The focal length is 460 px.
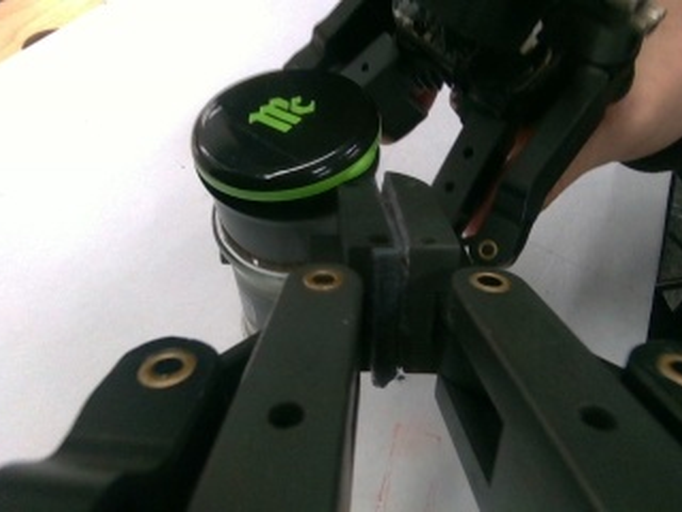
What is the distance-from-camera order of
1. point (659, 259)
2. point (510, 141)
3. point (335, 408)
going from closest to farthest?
point (335, 408) < point (510, 141) < point (659, 259)

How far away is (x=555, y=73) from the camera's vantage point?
0.128m

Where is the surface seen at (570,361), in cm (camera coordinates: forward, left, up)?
(6.3, -3.1, -1.4)

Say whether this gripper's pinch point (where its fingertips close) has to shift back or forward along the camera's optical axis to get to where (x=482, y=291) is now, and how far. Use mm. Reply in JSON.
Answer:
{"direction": "back", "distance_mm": 28}

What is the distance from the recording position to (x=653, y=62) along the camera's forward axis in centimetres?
13.6

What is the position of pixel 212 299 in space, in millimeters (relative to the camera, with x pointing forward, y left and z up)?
(268, 74, -25)

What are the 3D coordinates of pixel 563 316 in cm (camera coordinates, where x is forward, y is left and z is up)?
(28.1, -13.7, -3.7)

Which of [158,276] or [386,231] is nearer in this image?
[386,231]

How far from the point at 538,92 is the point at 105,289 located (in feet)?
0.796

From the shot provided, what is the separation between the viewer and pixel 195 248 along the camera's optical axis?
285 millimetres

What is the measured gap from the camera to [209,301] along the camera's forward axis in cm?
26.7

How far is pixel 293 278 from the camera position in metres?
0.083

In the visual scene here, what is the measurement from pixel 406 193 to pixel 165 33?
0.376 meters

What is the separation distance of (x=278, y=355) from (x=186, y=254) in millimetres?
234

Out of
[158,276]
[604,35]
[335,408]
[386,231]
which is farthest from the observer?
[158,276]

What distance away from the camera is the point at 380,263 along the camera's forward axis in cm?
9.0

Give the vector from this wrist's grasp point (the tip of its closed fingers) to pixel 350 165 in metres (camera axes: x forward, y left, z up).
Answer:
(0.014, 0.004, 0.019)

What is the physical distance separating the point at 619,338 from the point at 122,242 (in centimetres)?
30.8

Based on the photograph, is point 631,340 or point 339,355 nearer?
point 339,355

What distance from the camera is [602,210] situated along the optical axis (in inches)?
13.06

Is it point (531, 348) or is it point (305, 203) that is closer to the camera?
point (531, 348)

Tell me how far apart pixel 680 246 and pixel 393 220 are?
1.236m

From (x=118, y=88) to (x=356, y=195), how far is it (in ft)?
1.059

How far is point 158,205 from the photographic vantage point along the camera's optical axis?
0.300m

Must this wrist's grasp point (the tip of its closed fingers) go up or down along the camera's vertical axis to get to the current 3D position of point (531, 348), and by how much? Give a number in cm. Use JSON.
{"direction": "down", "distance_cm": 1.8}

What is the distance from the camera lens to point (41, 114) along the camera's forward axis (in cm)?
33.5

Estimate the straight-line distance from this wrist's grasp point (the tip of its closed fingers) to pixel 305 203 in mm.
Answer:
27
